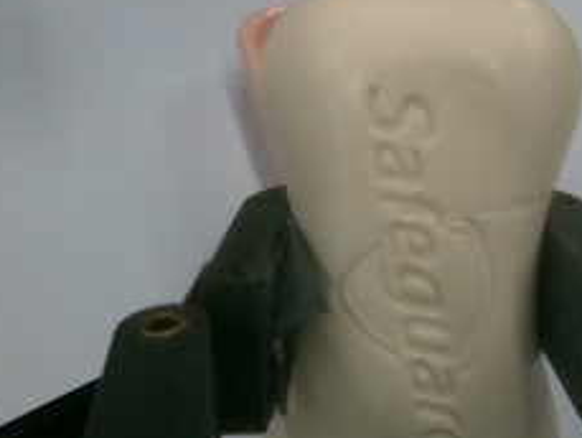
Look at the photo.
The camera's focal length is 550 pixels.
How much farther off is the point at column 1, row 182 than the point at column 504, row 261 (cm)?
17.5 centimeters

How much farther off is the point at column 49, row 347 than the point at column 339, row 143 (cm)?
13.3 centimeters

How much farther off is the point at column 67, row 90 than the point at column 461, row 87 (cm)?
20.9 centimeters

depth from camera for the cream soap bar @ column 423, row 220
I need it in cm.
7.9 centimeters

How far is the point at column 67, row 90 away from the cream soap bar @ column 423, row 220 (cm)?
24.9 centimeters

